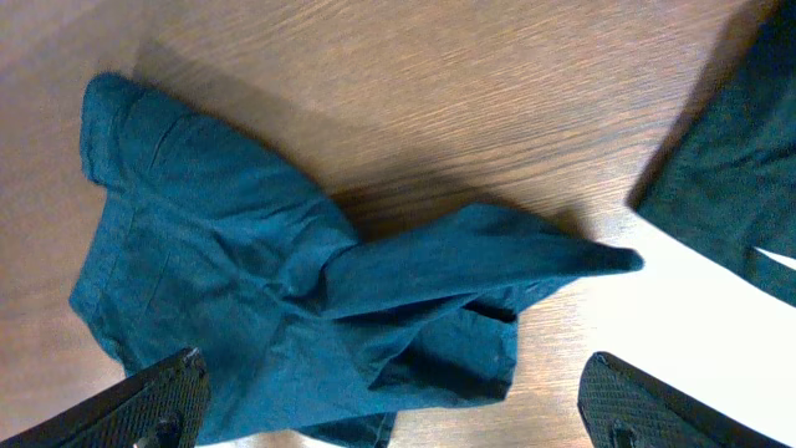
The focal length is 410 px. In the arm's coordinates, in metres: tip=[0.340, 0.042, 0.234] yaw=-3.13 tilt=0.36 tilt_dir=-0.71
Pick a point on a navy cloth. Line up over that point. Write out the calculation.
Navy cloth: at (350, 330)
Where the gripper would land: (473, 221)
Gap right in the image ~ -0.080 m
Gap up in the image ~ -0.078 m
Image right, in the arm's axes = (cos(yaw), sin(yaw)) = (cos(-3.13), sin(-3.13)) = (-1.000, -0.012)
Image up, in the arm's axes = (-sin(yaw), cos(yaw)) = (0.012, -1.000)
Move = gap right * image right + gap up * image up = -0.080 * (-1.000, -0.012) + (-0.078) * (0.012, -1.000) = (0.079, 0.079) m
Goal = tip + move = (0.340, 0.042) + (0.079, 0.079) = (0.419, 0.121) m
Distance to move = sqrt(0.079**2 + 0.079**2) = 0.112 m
Lined up already (within 0.02 m)? 0.112 >= 0.02, so no
